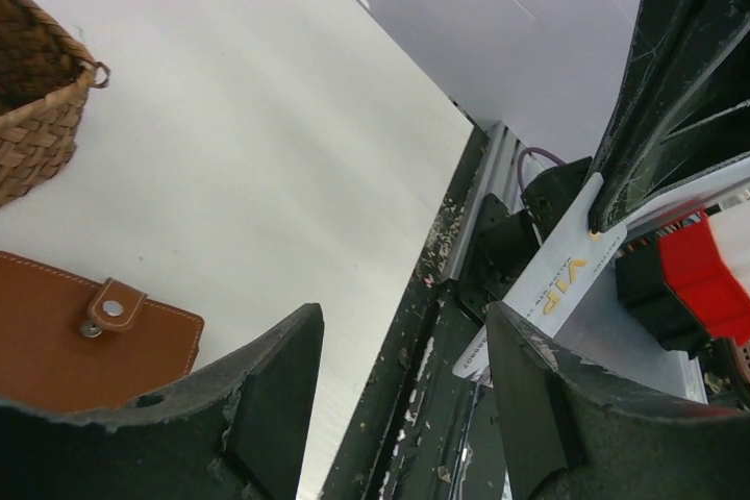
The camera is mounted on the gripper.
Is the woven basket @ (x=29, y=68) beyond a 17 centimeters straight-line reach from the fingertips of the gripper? yes
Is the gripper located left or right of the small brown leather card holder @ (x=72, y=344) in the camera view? right
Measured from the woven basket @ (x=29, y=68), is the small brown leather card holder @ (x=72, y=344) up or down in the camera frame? down
